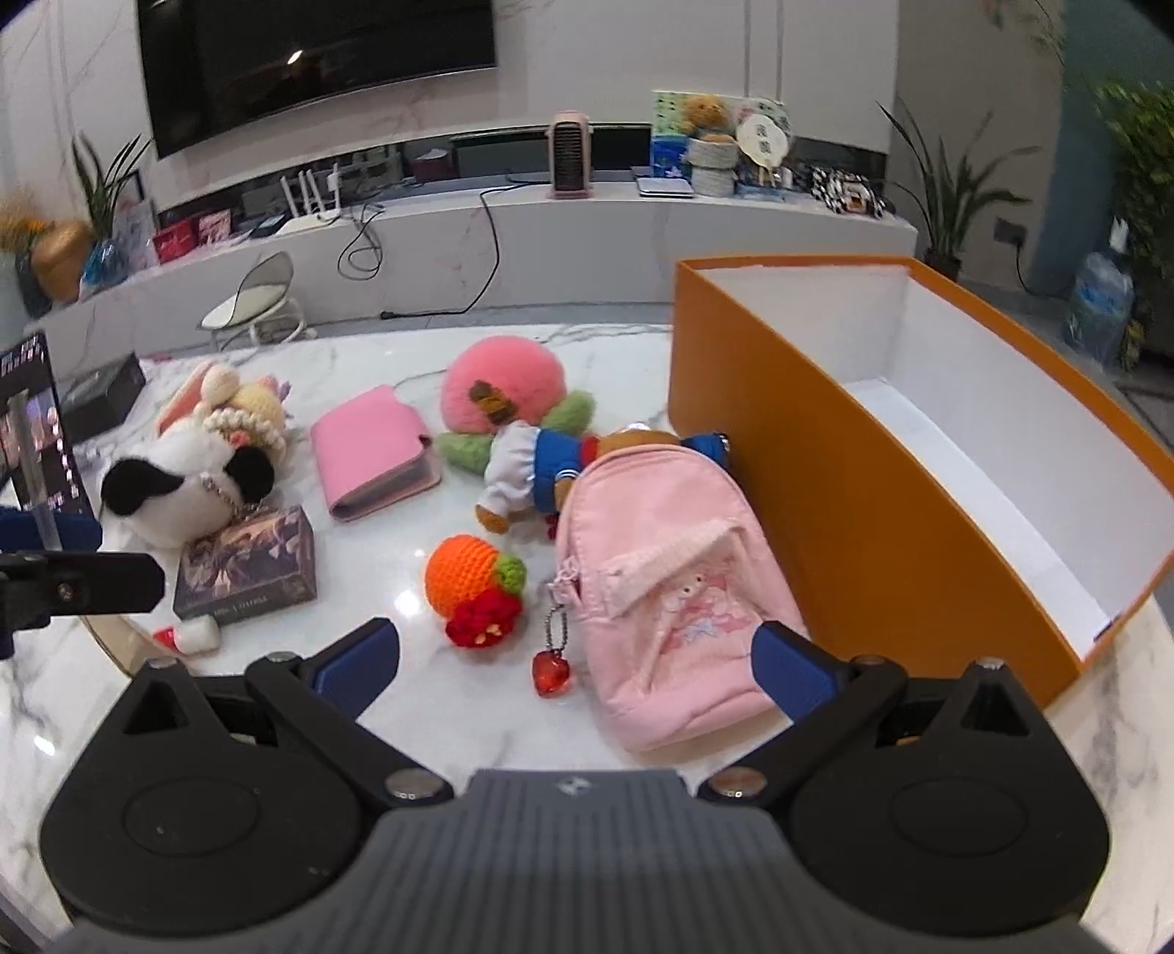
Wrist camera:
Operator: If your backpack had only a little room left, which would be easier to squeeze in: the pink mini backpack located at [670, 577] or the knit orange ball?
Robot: the knit orange ball
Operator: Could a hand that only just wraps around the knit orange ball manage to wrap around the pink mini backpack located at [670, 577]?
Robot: no
